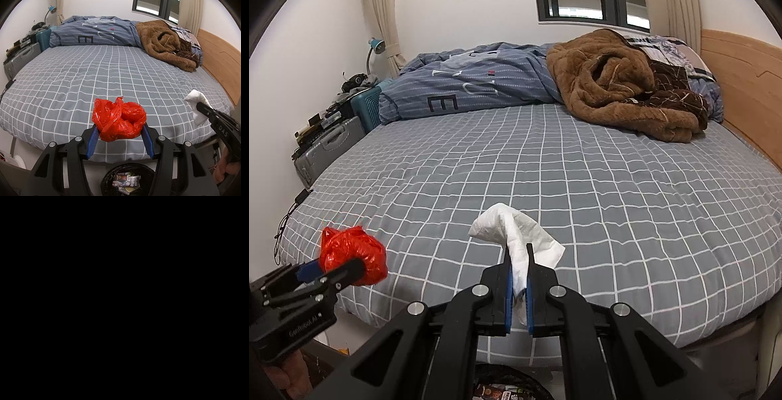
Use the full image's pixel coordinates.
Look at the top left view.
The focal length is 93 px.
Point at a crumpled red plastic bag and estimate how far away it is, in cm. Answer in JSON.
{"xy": [119, 119], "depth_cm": 9.3}
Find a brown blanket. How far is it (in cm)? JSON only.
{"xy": [165, 43], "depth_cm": 63.8}
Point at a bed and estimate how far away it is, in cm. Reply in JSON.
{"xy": [105, 72], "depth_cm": 39.7}
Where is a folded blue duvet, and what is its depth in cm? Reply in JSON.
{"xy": [96, 33], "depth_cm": 68.0}
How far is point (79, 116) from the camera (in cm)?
22.8
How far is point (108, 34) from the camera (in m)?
0.695
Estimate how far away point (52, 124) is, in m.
0.202
